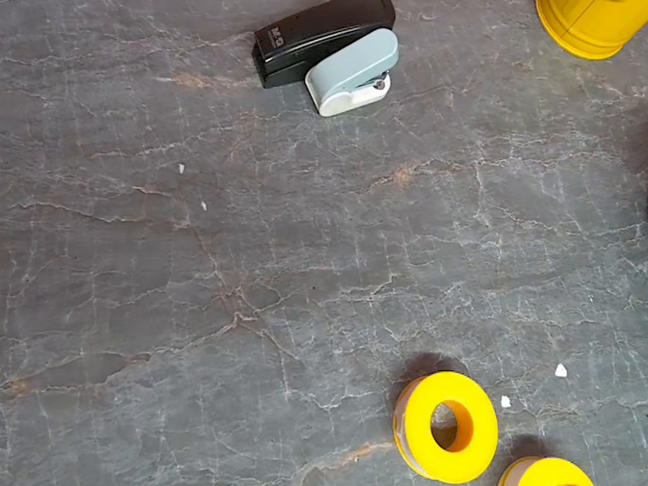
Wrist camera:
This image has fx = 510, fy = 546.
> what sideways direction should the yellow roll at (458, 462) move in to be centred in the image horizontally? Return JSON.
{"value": "left"}
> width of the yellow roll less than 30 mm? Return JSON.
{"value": false}
